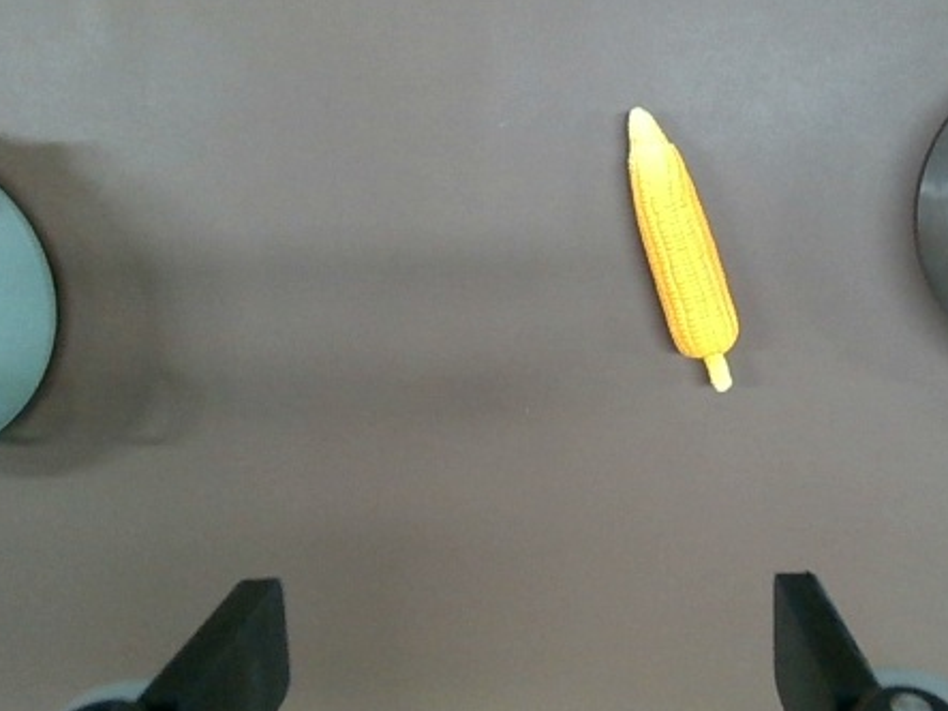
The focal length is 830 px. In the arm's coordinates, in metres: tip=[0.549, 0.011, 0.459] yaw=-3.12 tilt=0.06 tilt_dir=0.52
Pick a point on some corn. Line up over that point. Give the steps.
Corn: at (679, 245)
Where the gripper would land: (601, 276)
Gap right in the picture ≈ 0.055 m
Gap up in the picture ≈ 0.027 m
Picture right, in the arm's axes = (cos(yaw), sin(yaw)) = (cos(-3.12), sin(-3.12)) = (-1.000, -0.022)
Picture up, in the arm's axes = (-sin(yaw), cos(yaw)) = (0.022, -1.000)
Move = gap right × picture right + gap up × picture up = 0.055 × (-1.000, -0.022) + 0.027 × (0.022, -1.000) = (-0.054, -0.028) m
Goal = tip + move = (0.549, 0.011) + (-0.054, -0.028) = (0.495, -0.017) m
Length of the move = √((-0.054)² + (-0.028)²) = 0.061 m
Lined up before the move (within 0.02 m)? 0.061 ≥ 0.02, so no
